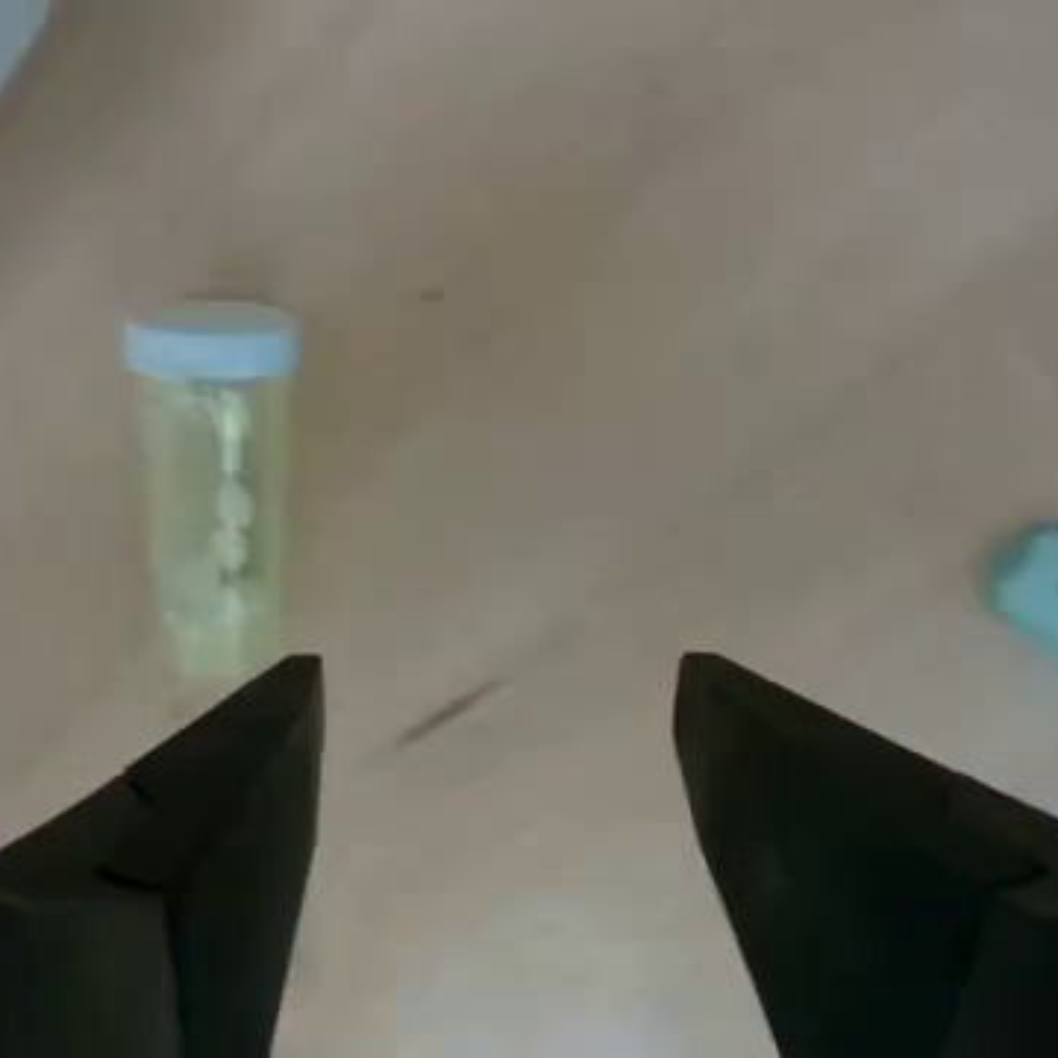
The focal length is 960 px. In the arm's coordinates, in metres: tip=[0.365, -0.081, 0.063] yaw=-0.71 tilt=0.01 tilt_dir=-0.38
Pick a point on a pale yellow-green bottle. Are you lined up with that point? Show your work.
Pale yellow-green bottle: at (210, 351)
Going straight down, the gripper lands at: (459, 519)
Error right in the picture ≈ -0.039 m
Error up in the picture ≈ 0.034 m
Picture right, in the arm's axes = (cos(yaw), sin(yaw)) = (cos(-0.71), sin(-0.71)) = (0.758, -0.652)
Picture up, in the arm's axes = (-sin(yaw), cos(yaw)) = (0.652, 0.758)
Move = error right · picture right + error up · picture up = -0.039 · (0.758, -0.652) + 0.034 · (0.652, 0.758) = (-0.007, 0.051) m
Target = tip + move = (0.365, -0.081) + (-0.007, 0.051) = (0.358, -0.030) m
Length of the move = √((-0.007)² + 0.051²) = 0.051 m
Lined up (within 0.02 m)? 0.051 ≥ 0.02, so no
